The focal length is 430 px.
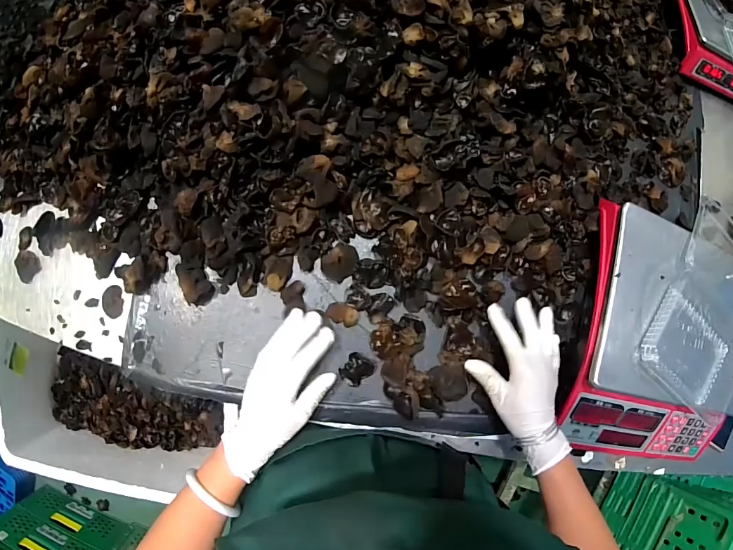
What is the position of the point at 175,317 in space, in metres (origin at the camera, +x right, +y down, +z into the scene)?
(-0.230, 0.047, 0.482)

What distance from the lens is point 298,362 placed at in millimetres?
447

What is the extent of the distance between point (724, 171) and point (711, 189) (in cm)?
7.9

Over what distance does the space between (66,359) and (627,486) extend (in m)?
1.345

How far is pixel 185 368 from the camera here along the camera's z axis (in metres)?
0.479

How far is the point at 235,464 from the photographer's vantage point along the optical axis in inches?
15.85

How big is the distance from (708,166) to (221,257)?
78.8 centimetres

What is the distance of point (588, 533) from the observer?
347 mm

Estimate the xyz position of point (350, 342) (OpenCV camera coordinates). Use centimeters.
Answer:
(-1.9, 7.8, 49.7)

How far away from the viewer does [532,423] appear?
41.8cm

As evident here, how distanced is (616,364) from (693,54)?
1.968ft

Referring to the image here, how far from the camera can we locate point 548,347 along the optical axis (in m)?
0.462

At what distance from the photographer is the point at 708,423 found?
45.8cm

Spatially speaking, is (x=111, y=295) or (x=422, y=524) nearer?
(x=422, y=524)

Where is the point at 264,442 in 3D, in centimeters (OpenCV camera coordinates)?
(-11.0, 17.1, 41.9)

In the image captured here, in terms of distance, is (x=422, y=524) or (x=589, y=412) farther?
(x=589, y=412)

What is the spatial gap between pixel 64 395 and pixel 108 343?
0.616 m

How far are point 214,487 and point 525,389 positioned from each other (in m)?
0.347

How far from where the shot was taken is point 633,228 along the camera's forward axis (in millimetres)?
432

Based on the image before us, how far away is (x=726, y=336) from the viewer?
1.390 ft
